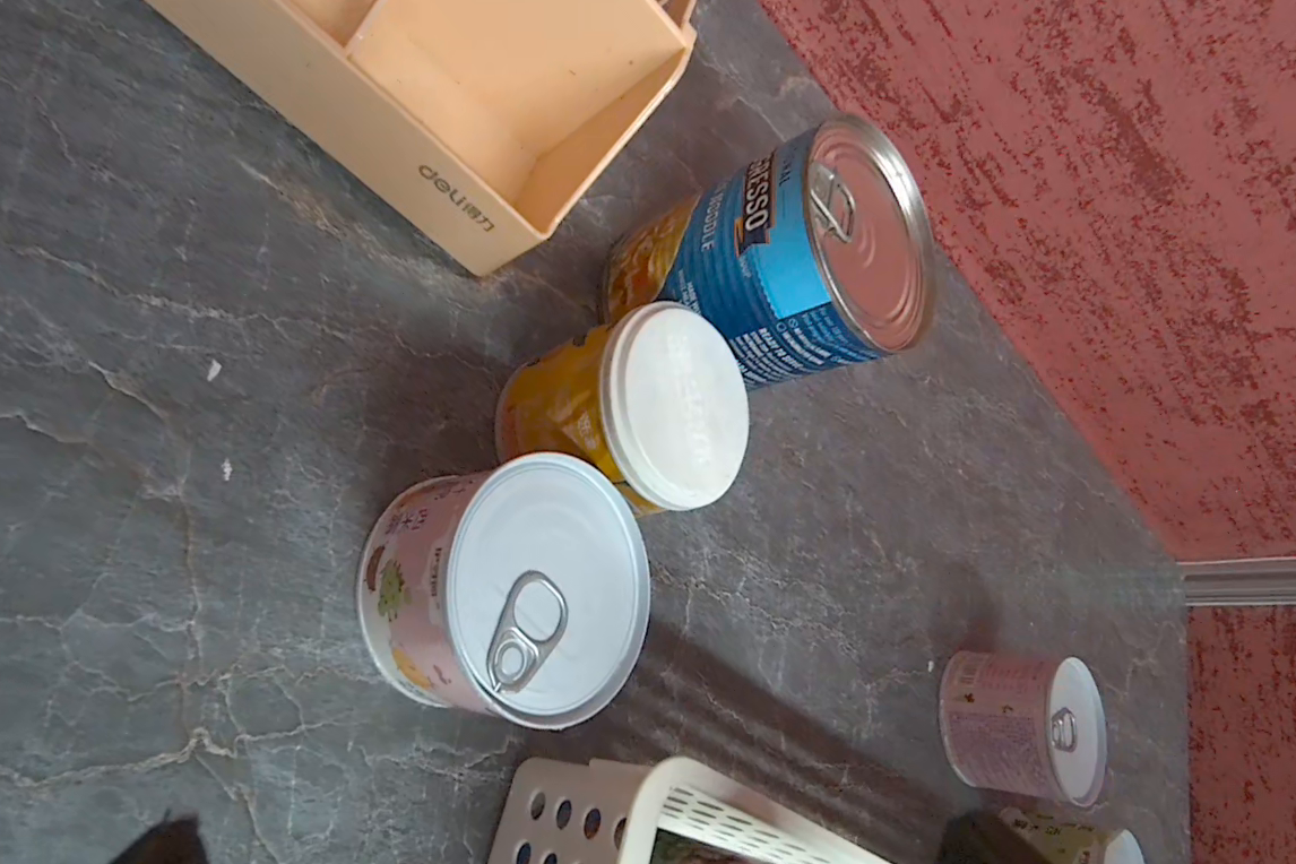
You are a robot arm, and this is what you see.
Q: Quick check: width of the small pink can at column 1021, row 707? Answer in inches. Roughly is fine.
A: About 4 in across.
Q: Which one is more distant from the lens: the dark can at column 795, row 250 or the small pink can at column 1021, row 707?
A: The small pink can is deeper.
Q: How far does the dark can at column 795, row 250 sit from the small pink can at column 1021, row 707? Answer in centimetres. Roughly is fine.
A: About 32 cm apart.
